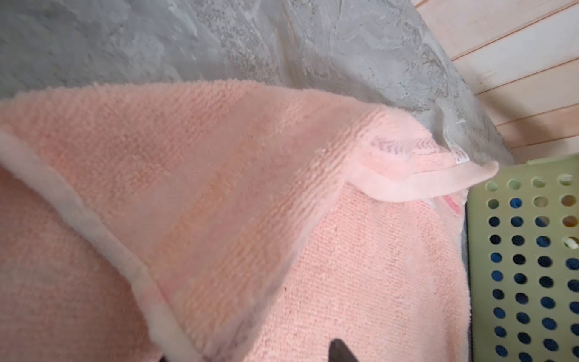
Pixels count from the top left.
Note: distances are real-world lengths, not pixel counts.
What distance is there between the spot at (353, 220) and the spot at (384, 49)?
13.1 centimetres.
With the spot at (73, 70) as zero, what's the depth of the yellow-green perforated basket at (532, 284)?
16.6 centimetres.
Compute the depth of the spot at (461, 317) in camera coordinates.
24.7 centimetres.
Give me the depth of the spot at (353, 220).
16.4 centimetres.
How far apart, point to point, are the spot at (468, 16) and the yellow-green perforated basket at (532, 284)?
21.9 centimetres.
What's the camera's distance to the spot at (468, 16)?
27.7 centimetres.
